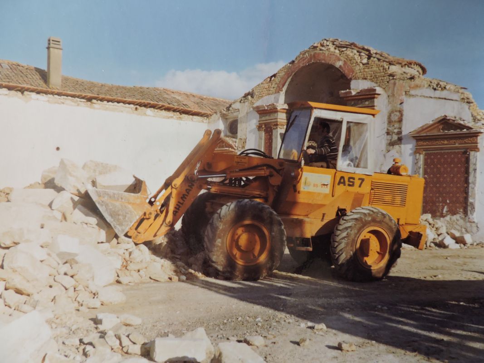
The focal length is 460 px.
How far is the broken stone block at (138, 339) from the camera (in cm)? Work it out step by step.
Edges: (130, 333), (143, 343)
Physical span ≈ 14.4 cm
Span in pixels = √((143 - 130)² + (343 - 333)²) = 16 px
Distance from the camera = focal length · physical span / span in pixels = 460 · 14.4 / 16 = 414.0 cm
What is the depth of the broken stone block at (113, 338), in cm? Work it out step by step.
Edges: (106, 331), (118, 347)
Physical span ≈ 17.0 cm
Span in pixels = √((118 - 106)² + (347 - 331)²) = 20 px
Distance from the camera = focal length · physical span / span in pixels = 460 · 17.0 / 20 = 391.0 cm
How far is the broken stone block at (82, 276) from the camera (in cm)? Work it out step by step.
Edges: (83, 263), (84, 286)
Physical span ≈ 26.9 cm
Span in pixels = √((84 - 83)² + (286 - 263)²) = 23 px
Distance from the camera = focal length · physical span / span in pixels = 460 · 26.9 / 23 = 538.0 cm
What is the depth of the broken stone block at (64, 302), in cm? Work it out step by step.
Edges: (53, 305), (75, 305)
Physical span ≈ 23.9 cm
Span in pixels = 75 - 53 = 22 px
Distance from the camera = focal length · physical span / span in pixels = 460 · 23.9 / 22 = 499.7 cm
